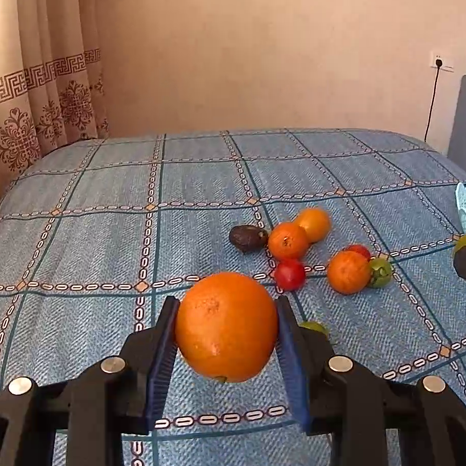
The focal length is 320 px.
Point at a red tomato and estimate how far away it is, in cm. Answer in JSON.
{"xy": [288, 276], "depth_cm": 26.8}
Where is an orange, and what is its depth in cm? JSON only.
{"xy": [226, 317], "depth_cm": 9.7}
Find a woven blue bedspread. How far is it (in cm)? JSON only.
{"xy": [106, 229], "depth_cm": 33.4}
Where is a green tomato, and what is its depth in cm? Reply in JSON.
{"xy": [380, 266], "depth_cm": 26.3}
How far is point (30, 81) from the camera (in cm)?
53.2
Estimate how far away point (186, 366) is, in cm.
20.9
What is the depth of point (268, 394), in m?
0.197
